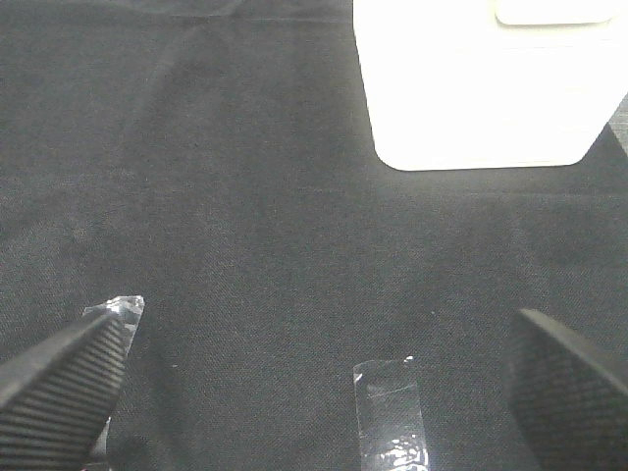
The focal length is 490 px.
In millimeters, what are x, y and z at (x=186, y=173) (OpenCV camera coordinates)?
(-123, -44, 477)

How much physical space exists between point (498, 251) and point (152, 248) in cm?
29.7

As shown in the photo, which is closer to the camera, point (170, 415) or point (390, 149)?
point (170, 415)

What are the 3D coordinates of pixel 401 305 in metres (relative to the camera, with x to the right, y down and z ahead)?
(0.070, 0.069, 0.391)

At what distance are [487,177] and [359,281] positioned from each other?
17.4cm

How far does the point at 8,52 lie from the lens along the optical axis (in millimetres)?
591

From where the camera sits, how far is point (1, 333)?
37.1cm

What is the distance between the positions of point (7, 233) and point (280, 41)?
0.376 meters

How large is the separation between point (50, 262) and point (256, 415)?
0.216 meters

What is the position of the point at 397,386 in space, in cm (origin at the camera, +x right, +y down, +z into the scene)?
(6.0, 12.0, 35.2)

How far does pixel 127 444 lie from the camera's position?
329 mm

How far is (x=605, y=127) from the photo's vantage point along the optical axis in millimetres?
516

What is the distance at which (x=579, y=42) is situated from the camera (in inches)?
14.46

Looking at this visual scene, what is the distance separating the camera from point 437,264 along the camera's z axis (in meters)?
0.415

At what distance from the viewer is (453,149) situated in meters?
0.465

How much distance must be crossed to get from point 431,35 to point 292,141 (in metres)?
0.186

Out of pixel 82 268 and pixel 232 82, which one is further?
pixel 232 82

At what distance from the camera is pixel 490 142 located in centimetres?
45.7

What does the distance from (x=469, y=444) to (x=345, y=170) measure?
10.25 inches

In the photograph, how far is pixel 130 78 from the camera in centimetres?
55.7

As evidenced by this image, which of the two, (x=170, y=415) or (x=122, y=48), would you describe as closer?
(x=170, y=415)
